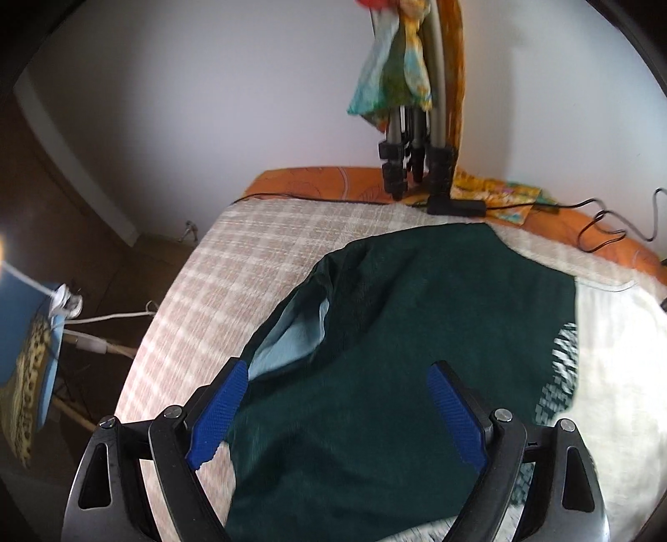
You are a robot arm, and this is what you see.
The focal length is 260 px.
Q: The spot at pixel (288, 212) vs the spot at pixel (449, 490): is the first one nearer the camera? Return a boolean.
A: false
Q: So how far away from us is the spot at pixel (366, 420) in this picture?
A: ~6.5 inches
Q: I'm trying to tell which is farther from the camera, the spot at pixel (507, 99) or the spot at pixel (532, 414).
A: the spot at pixel (507, 99)
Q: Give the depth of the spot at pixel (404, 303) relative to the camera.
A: ~8.3 inches
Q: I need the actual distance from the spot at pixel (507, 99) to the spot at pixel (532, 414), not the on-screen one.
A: ~12.5 inches
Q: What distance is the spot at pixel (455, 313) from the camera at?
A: ~7.6 inches
